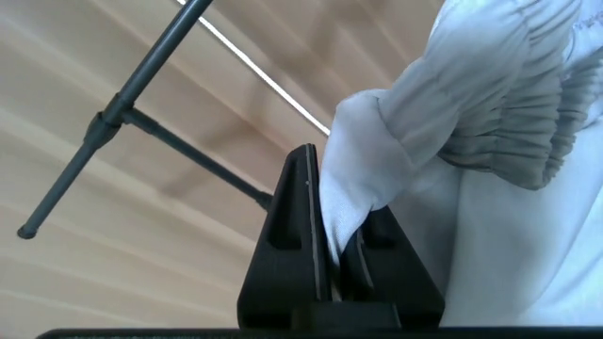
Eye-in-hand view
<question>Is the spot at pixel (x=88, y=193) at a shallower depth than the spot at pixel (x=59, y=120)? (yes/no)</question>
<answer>no</answer>
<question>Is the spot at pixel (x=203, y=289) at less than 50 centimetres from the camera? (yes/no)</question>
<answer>no</answer>
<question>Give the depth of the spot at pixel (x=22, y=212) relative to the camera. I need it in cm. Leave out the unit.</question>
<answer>76.1</answer>
